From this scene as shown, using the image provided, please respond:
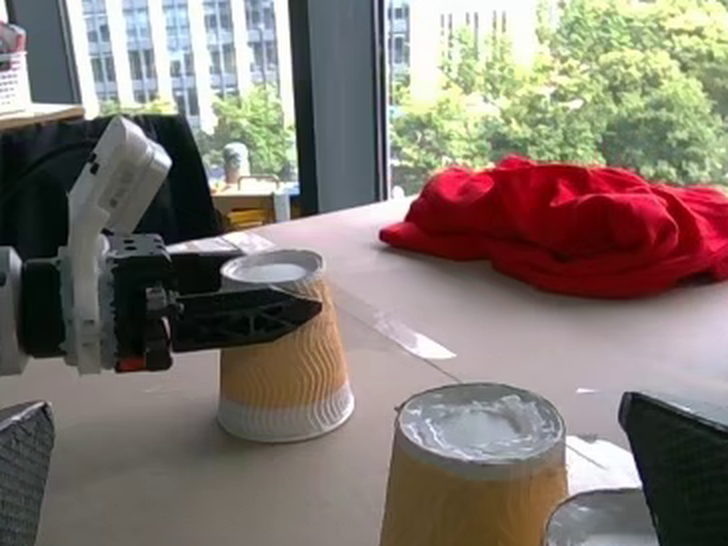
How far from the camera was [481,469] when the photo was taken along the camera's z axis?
239 mm

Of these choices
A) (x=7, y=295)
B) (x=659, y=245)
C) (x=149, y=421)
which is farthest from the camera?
(x=659, y=245)

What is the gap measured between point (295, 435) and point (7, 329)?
15.0 centimetres

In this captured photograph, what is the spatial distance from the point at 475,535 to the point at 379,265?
1.421ft

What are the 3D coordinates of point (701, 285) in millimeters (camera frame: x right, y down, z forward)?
(234, 10, 588)

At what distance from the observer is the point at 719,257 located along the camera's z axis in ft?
1.943

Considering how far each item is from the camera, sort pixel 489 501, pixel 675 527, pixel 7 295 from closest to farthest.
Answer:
pixel 675 527 → pixel 489 501 → pixel 7 295

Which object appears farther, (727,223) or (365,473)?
(727,223)

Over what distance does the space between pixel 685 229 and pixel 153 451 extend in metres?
0.403

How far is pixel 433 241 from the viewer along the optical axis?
27.02 inches

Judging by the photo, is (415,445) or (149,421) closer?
(415,445)

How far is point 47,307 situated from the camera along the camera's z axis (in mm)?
349

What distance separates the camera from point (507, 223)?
0.642 metres

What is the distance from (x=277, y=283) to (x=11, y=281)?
0.405 feet

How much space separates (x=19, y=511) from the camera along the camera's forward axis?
84 millimetres

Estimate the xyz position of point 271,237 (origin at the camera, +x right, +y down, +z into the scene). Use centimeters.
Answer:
(-9.1, -3.4, 77.0)

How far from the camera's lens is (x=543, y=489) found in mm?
243

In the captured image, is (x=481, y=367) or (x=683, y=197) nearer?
(x=481, y=367)

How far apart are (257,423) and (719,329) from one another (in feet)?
0.961

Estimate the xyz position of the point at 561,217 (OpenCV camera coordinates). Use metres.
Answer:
(0.143, -0.040, 0.610)

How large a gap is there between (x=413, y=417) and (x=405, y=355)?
234mm

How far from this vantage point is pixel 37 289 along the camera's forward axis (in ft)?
1.145

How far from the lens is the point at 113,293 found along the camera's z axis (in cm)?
35.3
